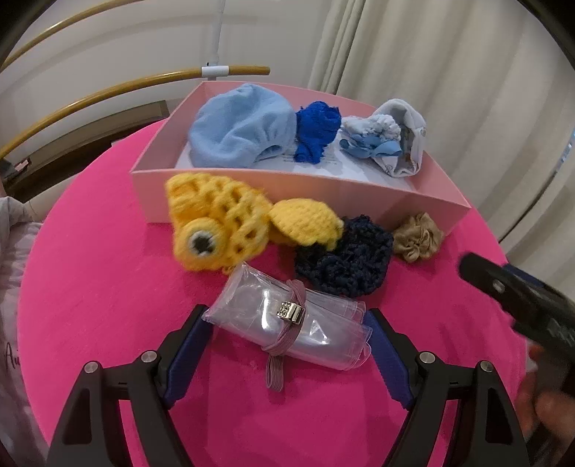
Locate a beige scrunchie with one point.

[417, 237]

What's the depth to the surface at [393, 115]? Reply in plain English.

21.9 cm from the camera.

At which pixel can you see a pink box, and how far away, in cm?

[292, 187], 15.0 cm

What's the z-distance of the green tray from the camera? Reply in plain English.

The camera can't see the green tray from here.

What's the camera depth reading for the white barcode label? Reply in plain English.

I don't see a white barcode label.

